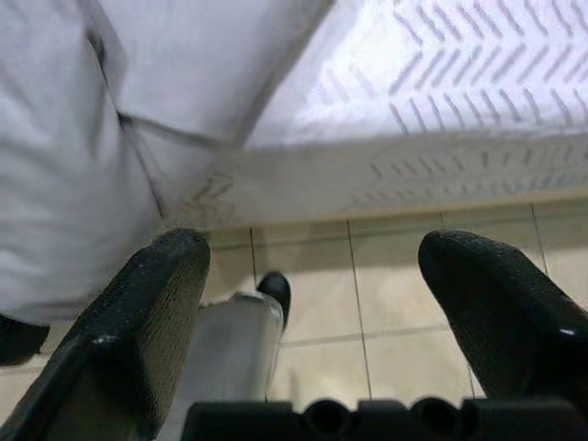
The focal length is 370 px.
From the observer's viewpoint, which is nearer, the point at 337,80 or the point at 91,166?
the point at 91,166

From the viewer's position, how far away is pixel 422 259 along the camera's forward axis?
0.108m

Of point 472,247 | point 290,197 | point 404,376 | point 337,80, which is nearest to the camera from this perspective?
point 472,247

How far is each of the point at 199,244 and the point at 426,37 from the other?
24.2 cm

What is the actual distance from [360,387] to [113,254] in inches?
19.65

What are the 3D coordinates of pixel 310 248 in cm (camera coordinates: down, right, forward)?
(5.4, 3.3, 67.2)

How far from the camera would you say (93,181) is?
0.227 m

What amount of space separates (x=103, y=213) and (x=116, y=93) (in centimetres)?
8.4

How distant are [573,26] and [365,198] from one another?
0.223m

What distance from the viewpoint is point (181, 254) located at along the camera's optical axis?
8.1cm

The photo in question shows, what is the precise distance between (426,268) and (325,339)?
576 millimetres

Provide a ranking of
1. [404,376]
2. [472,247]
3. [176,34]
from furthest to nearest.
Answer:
[404,376]
[176,34]
[472,247]

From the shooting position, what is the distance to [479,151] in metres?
0.321

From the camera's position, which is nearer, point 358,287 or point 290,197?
point 290,197

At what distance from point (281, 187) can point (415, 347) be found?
447 mm

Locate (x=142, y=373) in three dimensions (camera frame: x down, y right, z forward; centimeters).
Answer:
(2.6, -2.5, 6.2)

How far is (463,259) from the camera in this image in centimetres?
8.5

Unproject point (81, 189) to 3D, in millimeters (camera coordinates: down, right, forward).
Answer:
(-18, -128, 225)

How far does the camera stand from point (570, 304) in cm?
6.3

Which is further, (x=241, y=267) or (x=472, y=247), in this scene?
(x=241, y=267)

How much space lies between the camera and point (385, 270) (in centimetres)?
67.4

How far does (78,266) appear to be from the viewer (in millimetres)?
262

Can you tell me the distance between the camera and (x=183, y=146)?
9.57 inches
